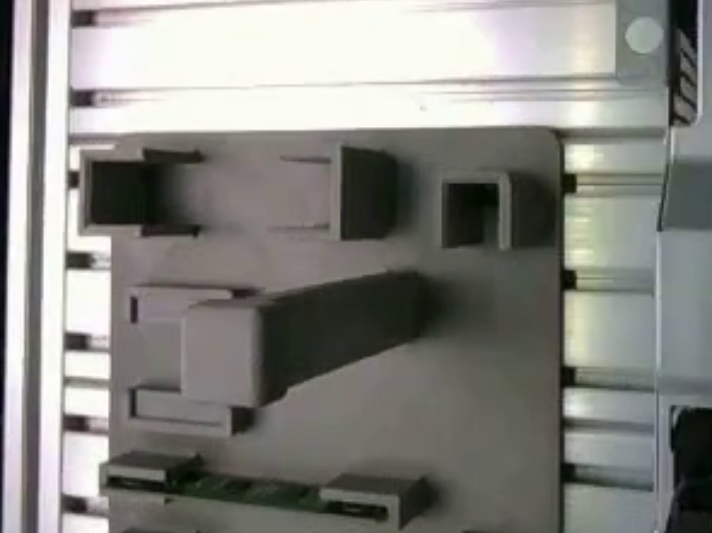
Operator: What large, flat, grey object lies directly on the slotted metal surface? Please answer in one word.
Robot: Plate
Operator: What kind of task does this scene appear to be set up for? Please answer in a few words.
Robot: Handling or assembling electronic parts
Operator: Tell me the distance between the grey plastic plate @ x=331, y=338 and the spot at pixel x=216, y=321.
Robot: Measured point to point, the grey plastic plate @ x=331, y=338 and the spot at pixel x=216, y=321 are 4.8 cm apart.
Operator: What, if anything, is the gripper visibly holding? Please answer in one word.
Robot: Nothing
